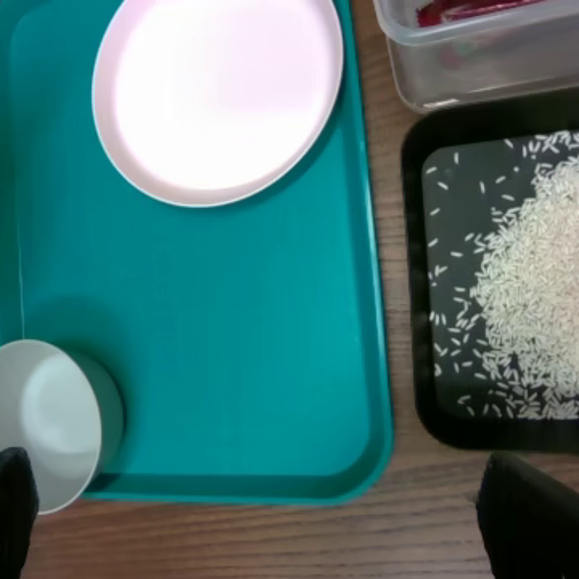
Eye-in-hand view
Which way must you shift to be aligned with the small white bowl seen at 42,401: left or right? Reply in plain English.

Going by the photo, left.

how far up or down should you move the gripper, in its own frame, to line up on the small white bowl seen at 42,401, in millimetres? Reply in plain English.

The gripper should go 181 mm down.

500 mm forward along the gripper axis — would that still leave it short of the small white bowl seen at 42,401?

No

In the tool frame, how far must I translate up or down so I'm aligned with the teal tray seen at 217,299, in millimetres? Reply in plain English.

Move 90 mm down.

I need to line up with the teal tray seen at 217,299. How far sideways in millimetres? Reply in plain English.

Something like 27 mm to the left.

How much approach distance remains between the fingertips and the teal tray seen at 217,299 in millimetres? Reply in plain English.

Around 260 mm to go.

